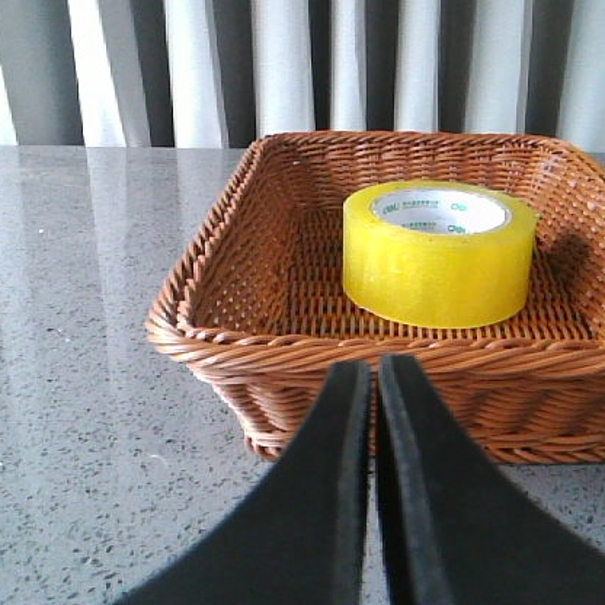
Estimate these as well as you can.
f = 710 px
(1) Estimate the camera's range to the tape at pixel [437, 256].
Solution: 36.0 centimeters
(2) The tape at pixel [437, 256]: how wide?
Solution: 10.4 centimeters
